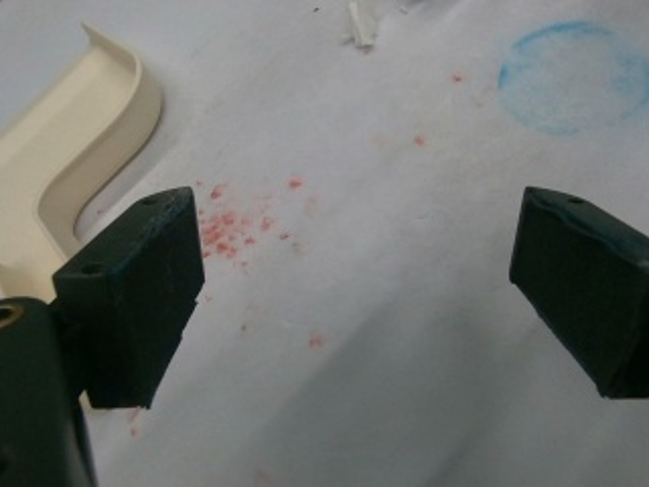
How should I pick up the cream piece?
Grip it gently by one of its raised edges, without squeezing hard.
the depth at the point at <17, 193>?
0.21m
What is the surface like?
Whitish, paper-like sheet
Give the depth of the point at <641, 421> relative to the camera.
0.10m
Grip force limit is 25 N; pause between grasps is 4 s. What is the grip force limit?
The grip force limit is 25 N.
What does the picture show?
Dark gripper jaws are open above a pale, marked surface, with a curved cream-coloured piece lying off to the left.
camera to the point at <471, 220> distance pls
0.13m
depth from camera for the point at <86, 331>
0.07m
